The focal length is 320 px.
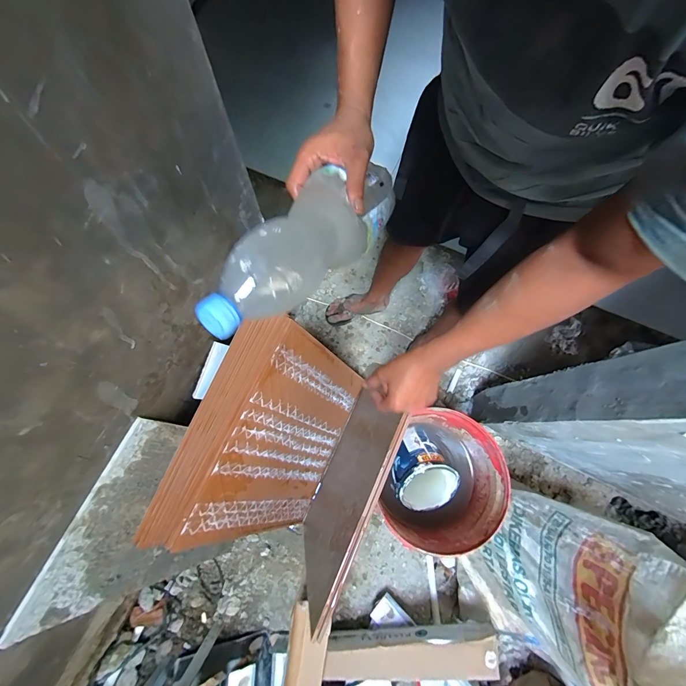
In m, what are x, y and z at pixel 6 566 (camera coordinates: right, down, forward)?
(-0.443, 0.294, 0.425)

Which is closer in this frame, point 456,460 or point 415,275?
point 456,460

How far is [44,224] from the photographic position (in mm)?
284

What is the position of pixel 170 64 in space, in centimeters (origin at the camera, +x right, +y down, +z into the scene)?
(-17.4, -28.0, 32.4)

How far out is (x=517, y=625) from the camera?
873 mm

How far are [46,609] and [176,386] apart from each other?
0.39 meters

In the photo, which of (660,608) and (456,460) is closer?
(660,608)

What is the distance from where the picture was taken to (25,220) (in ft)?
0.88

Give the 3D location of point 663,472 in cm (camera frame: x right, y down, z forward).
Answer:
(63.0, 25.5, 63.5)

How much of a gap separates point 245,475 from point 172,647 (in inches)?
31.32

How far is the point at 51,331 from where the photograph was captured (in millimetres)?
337

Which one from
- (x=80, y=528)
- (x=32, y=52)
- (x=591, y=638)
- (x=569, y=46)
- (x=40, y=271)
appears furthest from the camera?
(x=591, y=638)

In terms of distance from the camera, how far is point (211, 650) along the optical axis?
0.95m

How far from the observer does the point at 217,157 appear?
0.45 metres

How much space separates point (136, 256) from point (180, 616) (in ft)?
3.91

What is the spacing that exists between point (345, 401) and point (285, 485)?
12.06 inches

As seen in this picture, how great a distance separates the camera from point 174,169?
0.39 meters

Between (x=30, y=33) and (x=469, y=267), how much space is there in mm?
585

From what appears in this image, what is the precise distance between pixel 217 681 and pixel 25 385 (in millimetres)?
1002

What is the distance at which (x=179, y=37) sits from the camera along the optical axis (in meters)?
0.32

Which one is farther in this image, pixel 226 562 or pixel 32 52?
pixel 226 562

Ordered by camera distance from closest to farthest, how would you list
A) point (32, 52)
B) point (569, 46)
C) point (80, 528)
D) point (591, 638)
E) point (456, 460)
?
point (569, 46), point (32, 52), point (80, 528), point (591, 638), point (456, 460)

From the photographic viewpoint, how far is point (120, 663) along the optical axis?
95.3 centimetres
